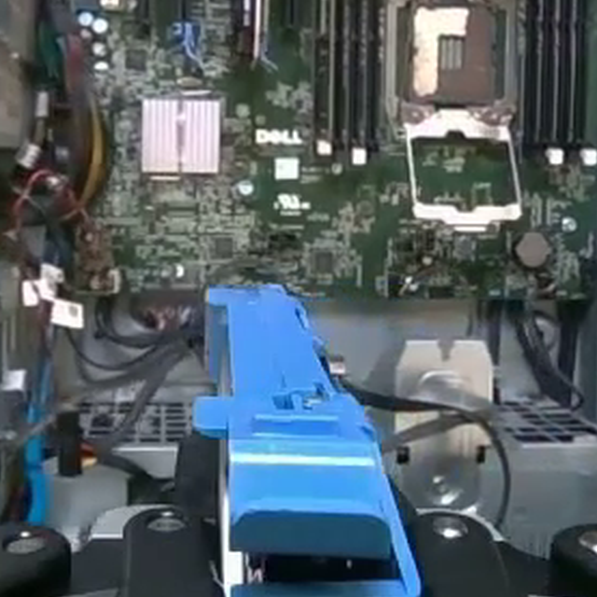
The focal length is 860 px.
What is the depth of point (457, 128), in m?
0.496
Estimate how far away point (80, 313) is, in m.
0.453
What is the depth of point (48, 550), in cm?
10.3
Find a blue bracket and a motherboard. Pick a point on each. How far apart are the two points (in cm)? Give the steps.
Blue bracket: at (307, 473), depth ≈ 10.4 cm
Motherboard: at (326, 5), depth ≈ 49.3 cm
Gap in the image plane ≈ 16.1 cm
Depth gap = 49.3 - 10.4 = 38.9 cm
Straight-line distance = √(gap in the image plane² + depth gap²) = √(16.1² + 38.9²) = 42.1 cm
